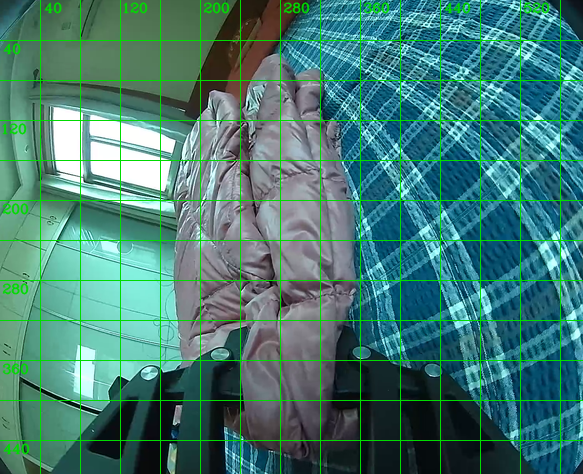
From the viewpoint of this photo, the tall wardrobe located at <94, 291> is 170 centimeters away.
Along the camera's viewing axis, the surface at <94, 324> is 154 centimeters out.
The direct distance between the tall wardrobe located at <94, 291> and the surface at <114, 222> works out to 89 centimeters.
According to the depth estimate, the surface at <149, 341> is 175 centimeters from the camera.
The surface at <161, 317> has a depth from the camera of 194 centimeters.
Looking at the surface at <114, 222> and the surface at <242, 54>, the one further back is the surface at <114, 222>.
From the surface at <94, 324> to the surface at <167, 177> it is 172 centimeters.
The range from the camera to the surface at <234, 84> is 120 centimeters.
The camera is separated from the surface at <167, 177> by 234 centimeters.
